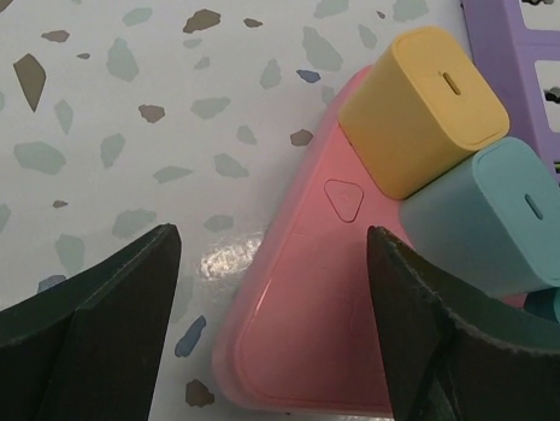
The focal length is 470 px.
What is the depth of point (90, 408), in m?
0.082
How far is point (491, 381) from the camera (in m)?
0.057
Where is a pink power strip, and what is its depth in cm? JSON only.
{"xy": [296, 344], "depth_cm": 13.6}
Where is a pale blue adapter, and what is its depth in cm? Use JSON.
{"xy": [495, 221], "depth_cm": 13.0}
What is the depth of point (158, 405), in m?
0.166
